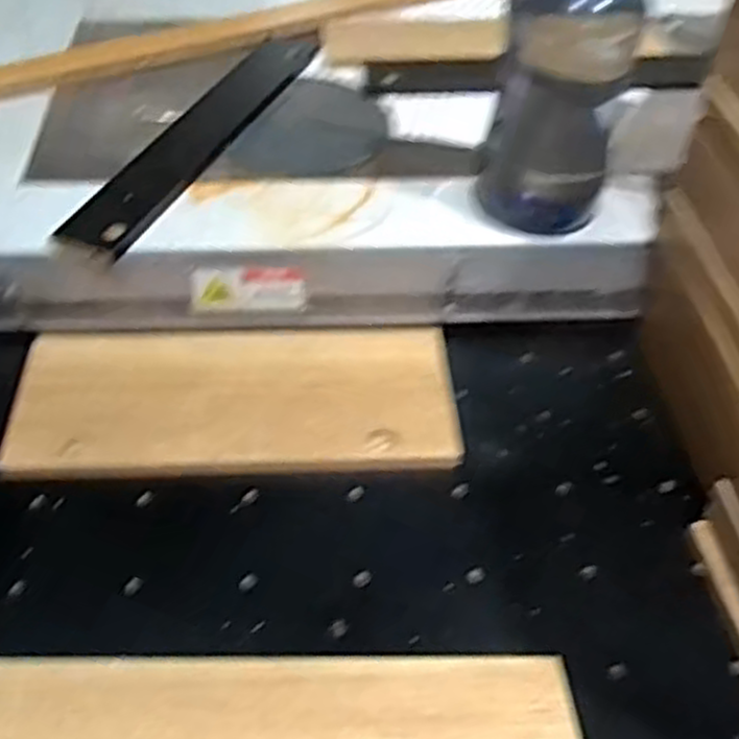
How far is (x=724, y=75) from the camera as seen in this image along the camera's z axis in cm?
59.1

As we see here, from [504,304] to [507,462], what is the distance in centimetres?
15.2

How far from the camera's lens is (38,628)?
0.573 m

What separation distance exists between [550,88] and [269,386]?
1.060ft

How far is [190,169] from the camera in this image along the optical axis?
0.786m

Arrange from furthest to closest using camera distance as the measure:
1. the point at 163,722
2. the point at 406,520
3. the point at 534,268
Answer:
1. the point at 534,268
2. the point at 406,520
3. the point at 163,722

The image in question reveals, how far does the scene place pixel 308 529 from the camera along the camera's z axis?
24.94 inches

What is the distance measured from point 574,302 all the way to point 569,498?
0.181m

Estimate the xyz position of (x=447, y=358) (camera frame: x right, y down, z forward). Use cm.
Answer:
(6.9, -0.9, 75.5)

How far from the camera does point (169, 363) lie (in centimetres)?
73.1

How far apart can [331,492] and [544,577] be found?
17.4 centimetres

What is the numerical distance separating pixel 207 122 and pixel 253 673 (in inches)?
21.33

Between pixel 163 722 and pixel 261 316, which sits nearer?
pixel 163 722

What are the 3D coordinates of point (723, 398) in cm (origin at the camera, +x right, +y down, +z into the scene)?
(24.8, 2.1, 60.2)

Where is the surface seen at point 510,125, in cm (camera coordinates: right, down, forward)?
(11.2, -19.3, 68.0)

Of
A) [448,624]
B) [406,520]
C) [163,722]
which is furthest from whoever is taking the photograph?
[406,520]

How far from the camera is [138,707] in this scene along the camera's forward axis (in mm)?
494

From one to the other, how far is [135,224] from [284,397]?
0.637 feet

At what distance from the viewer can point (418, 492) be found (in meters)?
0.663

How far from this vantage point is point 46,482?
0.653 metres

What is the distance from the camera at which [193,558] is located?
61.7 cm

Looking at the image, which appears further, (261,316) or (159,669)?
(261,316)

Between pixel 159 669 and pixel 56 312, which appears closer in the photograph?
pixel 159 669
